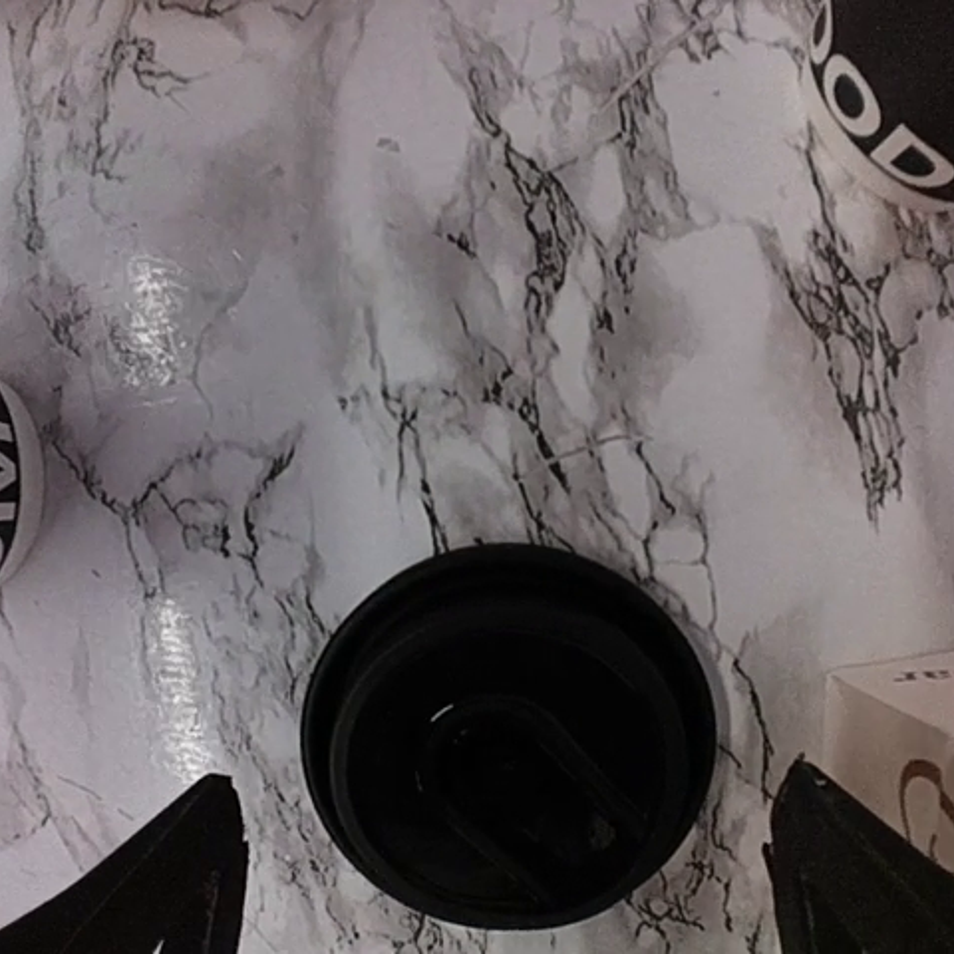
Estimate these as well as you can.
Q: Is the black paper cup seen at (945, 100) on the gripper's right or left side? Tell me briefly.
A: Right for the black paper cup seen at (945, 100).
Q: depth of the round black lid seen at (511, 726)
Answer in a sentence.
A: The round black lid seen at (511, 726) sits about 0.126m away.
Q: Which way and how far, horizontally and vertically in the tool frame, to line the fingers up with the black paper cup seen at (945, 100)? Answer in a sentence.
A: To center the black paper cup seen at (945, 100) on the tool axis, the gripper moves 0.085m right and 0.109m up.
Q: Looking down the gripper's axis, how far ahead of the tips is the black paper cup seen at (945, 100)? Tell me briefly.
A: Close to 0.060m.
